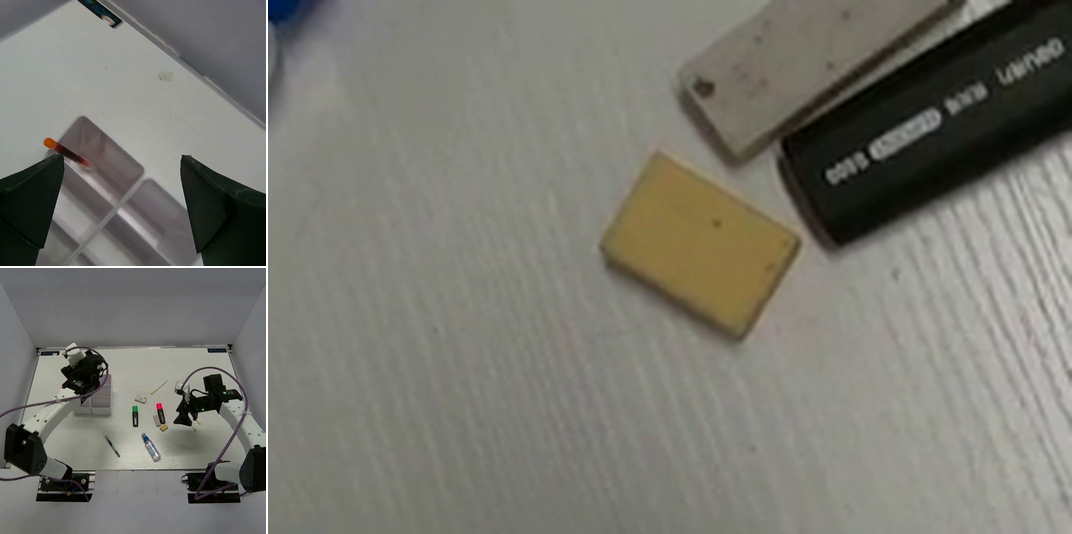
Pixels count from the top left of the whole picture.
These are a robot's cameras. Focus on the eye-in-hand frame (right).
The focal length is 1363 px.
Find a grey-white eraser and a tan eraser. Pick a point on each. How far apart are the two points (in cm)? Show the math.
Grey-white eraser: at (823, 26), depth ≈ 25.4 cm
Tan eraser: at (699, 248), depth ≈ 25.6 cm
Difference across the image ≈ 4.8 cm
Depth difference = 25.6 - 25.4 = 0.2 cm
Total distance = sqrt(difference across the image^2 + depth difference^2) = sqrt(4.8^2 + 0.2^2) = 4.8 cm
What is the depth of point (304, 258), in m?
0.28
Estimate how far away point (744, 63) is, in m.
0.26
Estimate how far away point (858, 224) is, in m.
0.26
